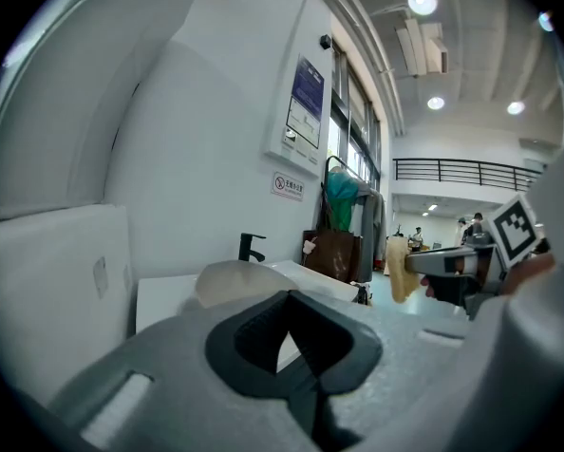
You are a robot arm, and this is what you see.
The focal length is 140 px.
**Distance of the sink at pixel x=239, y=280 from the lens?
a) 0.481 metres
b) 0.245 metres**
a

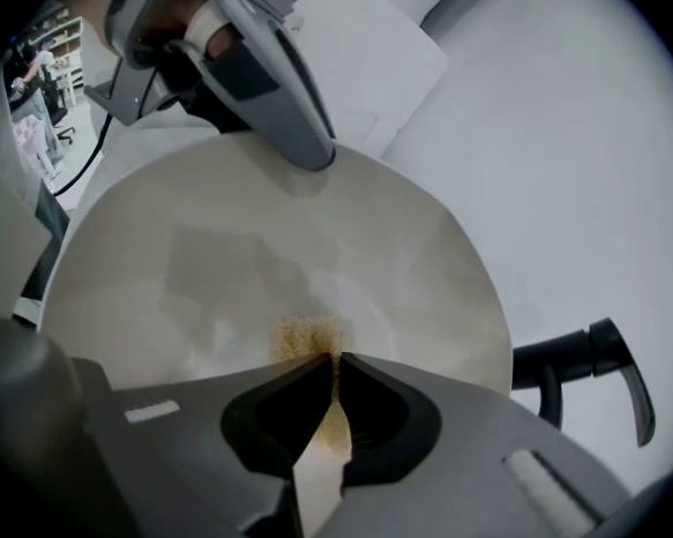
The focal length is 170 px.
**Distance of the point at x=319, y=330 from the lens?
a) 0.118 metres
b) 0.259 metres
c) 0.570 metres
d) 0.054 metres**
a

